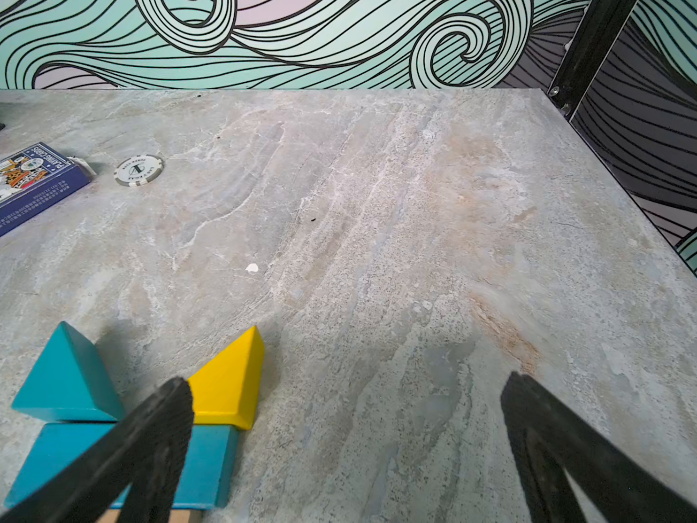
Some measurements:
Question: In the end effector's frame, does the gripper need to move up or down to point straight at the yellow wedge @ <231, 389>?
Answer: down

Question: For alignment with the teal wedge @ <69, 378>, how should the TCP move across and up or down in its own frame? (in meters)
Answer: left 0.127 m, then down 0.032 m

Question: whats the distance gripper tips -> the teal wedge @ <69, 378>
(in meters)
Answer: 0.138 m

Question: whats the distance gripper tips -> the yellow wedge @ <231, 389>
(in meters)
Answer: 0.077 m

